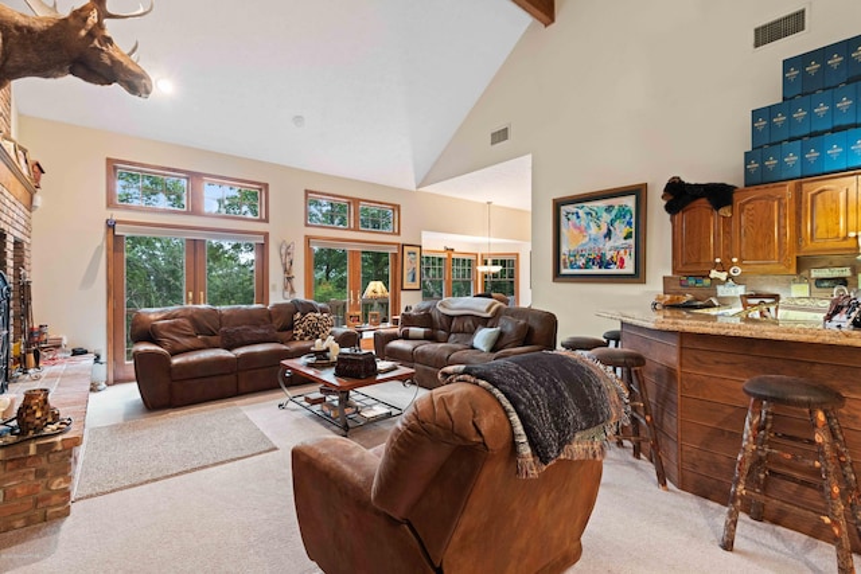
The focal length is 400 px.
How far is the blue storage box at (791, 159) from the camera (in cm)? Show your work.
Edge pixels: (791, 141), (791, 179)
Physical size ≈ 29.0 cm
Size in pixels = 179 - 141 = 38 px
Depth = focal length · physical size / size in pixels = 400 · 29.0 / 38 = 305.3 cm
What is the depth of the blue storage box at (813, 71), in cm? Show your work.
Edge pixels: (813, 50), (813, 92)
Physical size ≈ 31.6 cm
Size in pixels = 92 - 50 = 42 px
Depth = focal length · physical size / size in pixels = 400 · 31.6 / 42 = 301.0 cm
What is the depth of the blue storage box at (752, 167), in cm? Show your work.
Edge pixels: (753, 149), (753, 185)
Physical size ≈ 29.8 cm
Size in pixels = 185 - 149 = 36 px
Depth = focal length · physical size / size in pixels = 400 · 29.8 / 36 = 331.1 cm
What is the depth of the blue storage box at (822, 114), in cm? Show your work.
Edge pixels: (821, 90), (821, 133)
Physical size ≈ 31.2 cm
Size in pixels = 133 - 90 = 43 px
Depth = focal length · physical size / size in pixels = 400 · 31.2 / 43 = 290.2 cm
